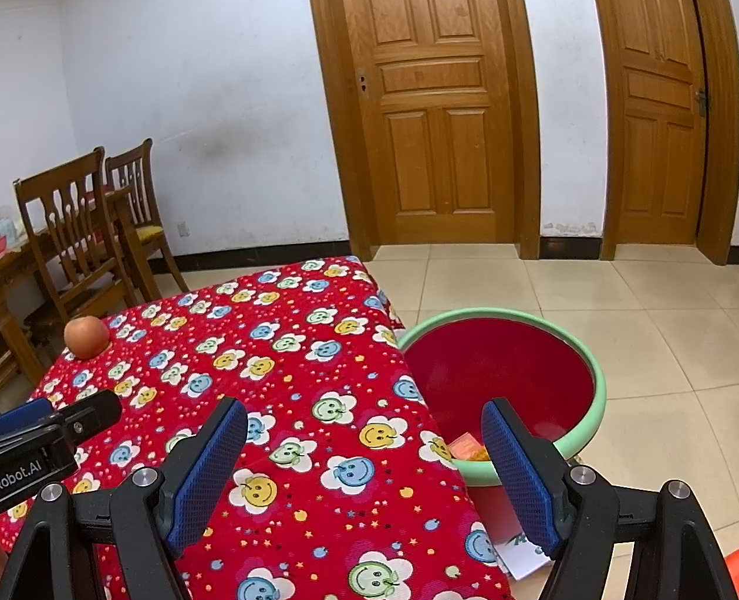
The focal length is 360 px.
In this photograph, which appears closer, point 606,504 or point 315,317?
point 606,504

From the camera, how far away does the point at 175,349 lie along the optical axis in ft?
1.39

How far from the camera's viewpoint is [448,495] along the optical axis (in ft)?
0.70

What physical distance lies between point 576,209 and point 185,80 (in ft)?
7.15

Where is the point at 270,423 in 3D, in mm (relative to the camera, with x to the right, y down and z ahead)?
(-87, 108, 297)

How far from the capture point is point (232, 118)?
165.5 centimetres

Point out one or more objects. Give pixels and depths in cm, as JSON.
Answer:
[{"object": "apple", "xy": [85, 335], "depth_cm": 42.5}, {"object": "green-rimmed red basin", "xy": [587, 368], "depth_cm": 33.7}]

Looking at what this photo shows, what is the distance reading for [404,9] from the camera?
4.532 feet

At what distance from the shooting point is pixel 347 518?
0.21 m

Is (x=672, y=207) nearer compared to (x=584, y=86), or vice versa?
(x=584, y=86)

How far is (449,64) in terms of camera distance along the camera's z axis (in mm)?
1498

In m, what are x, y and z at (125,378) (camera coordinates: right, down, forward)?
(-0.312, 0.099, 0.379)

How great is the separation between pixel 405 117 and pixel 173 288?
164.7cm

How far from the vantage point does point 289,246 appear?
1.99m

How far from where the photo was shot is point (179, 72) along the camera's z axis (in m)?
1.53

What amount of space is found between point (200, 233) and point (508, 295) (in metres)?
1.80

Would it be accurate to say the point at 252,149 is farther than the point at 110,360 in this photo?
Yes

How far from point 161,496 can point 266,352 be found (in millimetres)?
331
